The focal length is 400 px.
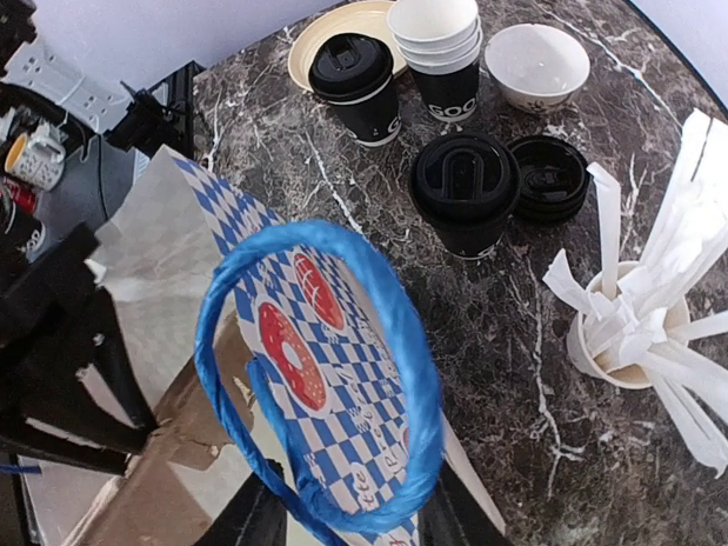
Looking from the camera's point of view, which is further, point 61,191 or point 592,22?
point 61,191

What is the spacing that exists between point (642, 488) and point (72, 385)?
428 millimetres

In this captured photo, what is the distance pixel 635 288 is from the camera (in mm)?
136

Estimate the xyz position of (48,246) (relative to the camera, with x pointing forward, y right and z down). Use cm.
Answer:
(62.7, -62.2, -5.3)

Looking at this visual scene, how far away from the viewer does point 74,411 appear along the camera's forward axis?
4.15 inches

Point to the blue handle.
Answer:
[316,234]

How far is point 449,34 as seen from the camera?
1.030 ft

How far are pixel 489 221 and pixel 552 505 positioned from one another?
0.859ft

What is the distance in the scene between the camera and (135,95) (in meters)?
0.439

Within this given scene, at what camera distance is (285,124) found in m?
0.517

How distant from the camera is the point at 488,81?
44.5 centimetres

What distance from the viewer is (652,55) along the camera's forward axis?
38.9 cm

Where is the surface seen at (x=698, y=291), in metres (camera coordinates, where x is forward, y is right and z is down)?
(0.308, 0.335, 0.018)

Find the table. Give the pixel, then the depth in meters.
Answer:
(279, 154), 0.503 meters

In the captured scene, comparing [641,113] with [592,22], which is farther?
[592,22]

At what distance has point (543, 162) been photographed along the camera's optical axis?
364 mm

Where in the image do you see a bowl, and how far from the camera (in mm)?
(535, 64), 404 mm

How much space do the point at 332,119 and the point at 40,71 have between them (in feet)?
1.170

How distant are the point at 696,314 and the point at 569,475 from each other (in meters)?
0.201

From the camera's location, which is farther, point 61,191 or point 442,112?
point 61,191
